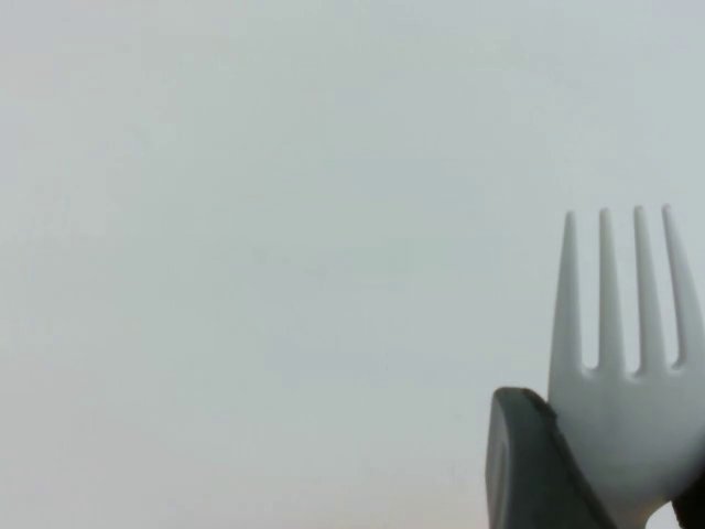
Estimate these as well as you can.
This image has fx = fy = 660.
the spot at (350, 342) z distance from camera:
0.281 m
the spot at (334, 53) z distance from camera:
0.257 m
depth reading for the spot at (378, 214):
0.274 m
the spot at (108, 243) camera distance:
0.243 m
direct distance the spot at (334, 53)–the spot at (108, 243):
0.111 m
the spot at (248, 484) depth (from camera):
0.279 m
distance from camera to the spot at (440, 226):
0.280 m
